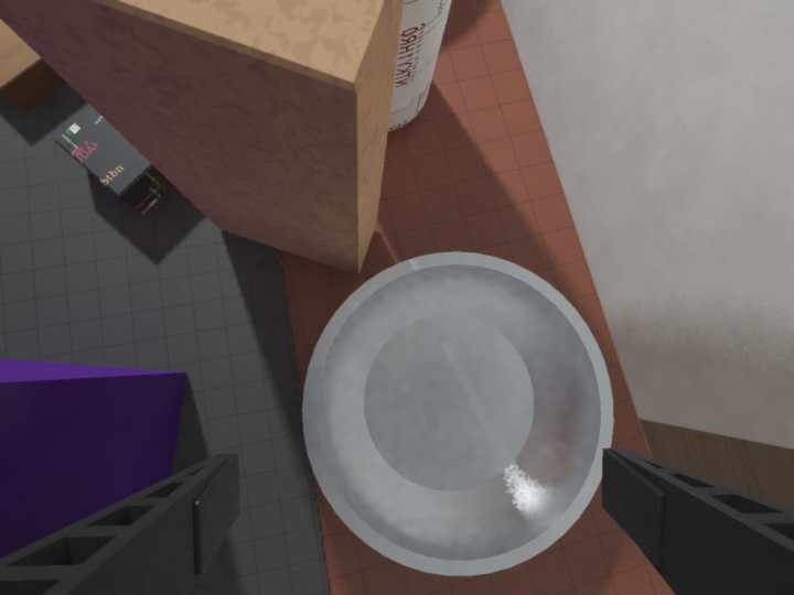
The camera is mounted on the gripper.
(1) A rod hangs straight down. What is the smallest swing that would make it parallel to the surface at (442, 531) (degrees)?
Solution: approx. 41°
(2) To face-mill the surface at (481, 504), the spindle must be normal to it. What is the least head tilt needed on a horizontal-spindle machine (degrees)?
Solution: approx. 55°
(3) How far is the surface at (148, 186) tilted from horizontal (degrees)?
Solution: approx. 90°
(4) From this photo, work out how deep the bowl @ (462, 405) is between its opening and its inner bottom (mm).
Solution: approx. 21 mm
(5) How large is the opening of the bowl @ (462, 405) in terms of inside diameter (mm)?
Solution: approx. 103 mm
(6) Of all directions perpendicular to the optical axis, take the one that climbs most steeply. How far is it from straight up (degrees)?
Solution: approx. 80°
